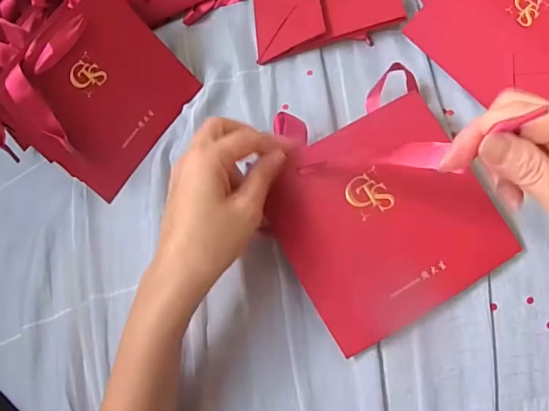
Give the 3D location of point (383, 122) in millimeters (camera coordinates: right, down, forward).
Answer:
(78, -59, 332)

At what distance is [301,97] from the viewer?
39.9 cm

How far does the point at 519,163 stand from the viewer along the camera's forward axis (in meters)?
0.192

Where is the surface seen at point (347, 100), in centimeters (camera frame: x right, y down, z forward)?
(6.0, -8.7, 38.6)

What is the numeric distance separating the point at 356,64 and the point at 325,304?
0.701ft

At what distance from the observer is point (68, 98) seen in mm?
383

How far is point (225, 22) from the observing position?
46.3cm

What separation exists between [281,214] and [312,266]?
0.041 m

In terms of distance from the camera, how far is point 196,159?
28.7 centimetres

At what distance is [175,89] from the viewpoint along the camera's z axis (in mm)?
428

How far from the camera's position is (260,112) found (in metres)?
0.404

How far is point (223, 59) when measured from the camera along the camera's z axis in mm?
441

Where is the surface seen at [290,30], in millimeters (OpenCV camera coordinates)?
(11, -156, 411)

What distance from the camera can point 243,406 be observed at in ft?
1.045
